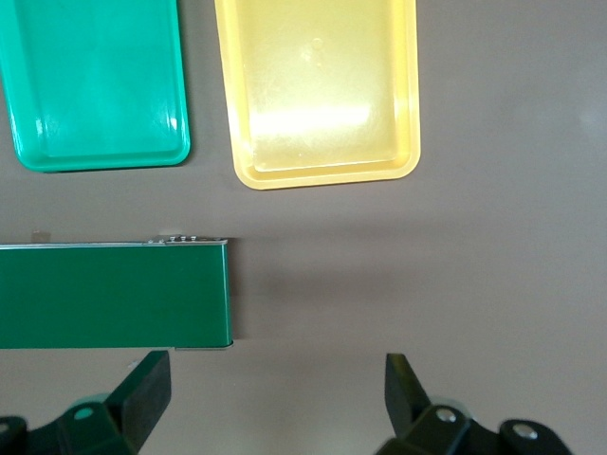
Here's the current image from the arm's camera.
Input: What horizontal direction, left or right, takes the yellow tray at pixel [318, 90] to the long dark-green conveyor belt at pixel [115, 295] in this picture? Answer in JSON.
Output: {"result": "left"}
Input: For moving the yellow tray at pixel [318, 90] to the long dark-green conveyor belt at pixel [115, 295], state the direction in the image: up or down. Answer in JSON.
Output: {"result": "down"}
Input: Would a 200 mm forward shift leave the gripper's fingertips short of the yellow tray at pixel [318, 90]? Answer in JSON.
Output: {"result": true}
